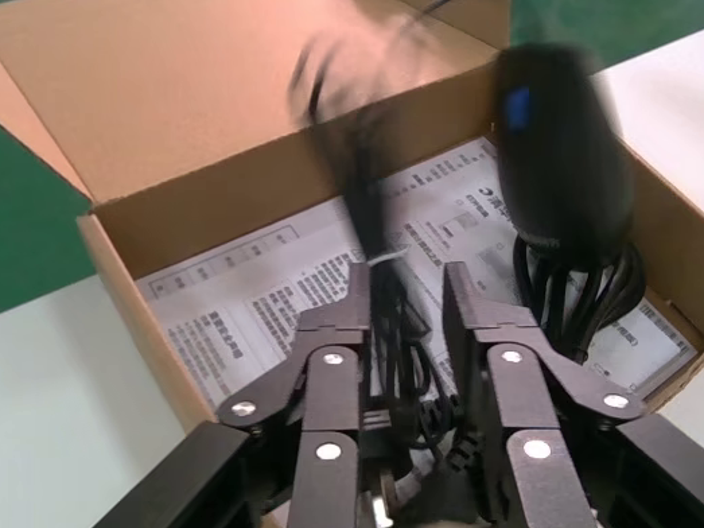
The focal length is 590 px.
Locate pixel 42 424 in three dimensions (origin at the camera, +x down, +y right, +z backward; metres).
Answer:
(0.065, -0.124, -0.237)

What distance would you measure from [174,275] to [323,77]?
0.404 ft

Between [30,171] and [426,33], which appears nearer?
[426,33]

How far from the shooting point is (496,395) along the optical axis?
4.17 inches

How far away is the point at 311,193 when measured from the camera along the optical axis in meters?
0.305

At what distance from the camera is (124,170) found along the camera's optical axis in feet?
0.815

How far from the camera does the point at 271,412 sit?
0.346 feet

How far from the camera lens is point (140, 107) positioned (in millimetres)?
275

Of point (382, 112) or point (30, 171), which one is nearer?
point (382, 112)

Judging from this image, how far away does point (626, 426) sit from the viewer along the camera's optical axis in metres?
0.098

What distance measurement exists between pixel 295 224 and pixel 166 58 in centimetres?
10.6

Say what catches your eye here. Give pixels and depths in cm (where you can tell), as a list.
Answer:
- coiled black power cable (583,301)
- printed leaflet (242,297): 27.5 cm
- black mouse (560,156): 22.9 cm
- open cardboard box (187,90): 28.4 cm

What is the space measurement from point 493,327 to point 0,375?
0.706ft

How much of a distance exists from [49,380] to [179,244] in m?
0.080

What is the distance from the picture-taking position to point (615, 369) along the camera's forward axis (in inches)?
10.64

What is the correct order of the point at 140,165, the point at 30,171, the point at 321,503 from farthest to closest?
the point at 30,171 → the point at 140,165 → the point at 321,503

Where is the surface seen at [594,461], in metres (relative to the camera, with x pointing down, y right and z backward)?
(0.036, 0.044, -0.104)

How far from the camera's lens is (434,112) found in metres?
0.312
